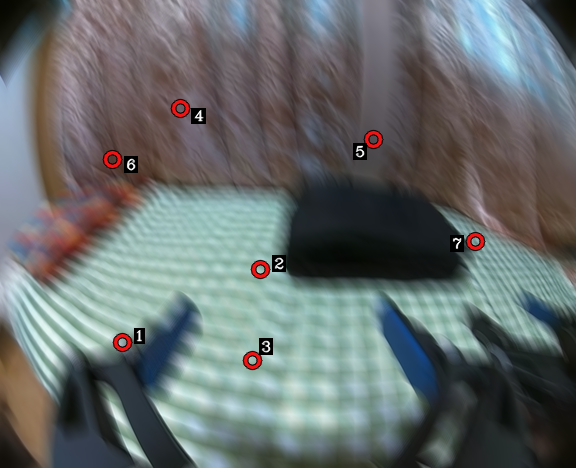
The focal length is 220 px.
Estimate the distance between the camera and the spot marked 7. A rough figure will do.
~38 centimeters
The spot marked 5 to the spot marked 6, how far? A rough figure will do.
~78 centimeters
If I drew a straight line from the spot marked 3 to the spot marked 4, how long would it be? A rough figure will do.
~53 centimeters
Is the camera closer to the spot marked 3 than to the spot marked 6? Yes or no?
Yes
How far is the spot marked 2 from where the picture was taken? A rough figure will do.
~31 centimeters
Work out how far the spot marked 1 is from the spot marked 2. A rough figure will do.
~22 centimeters
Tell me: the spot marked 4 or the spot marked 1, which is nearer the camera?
The spot marked 1
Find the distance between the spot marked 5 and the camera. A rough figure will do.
~42 centimeters
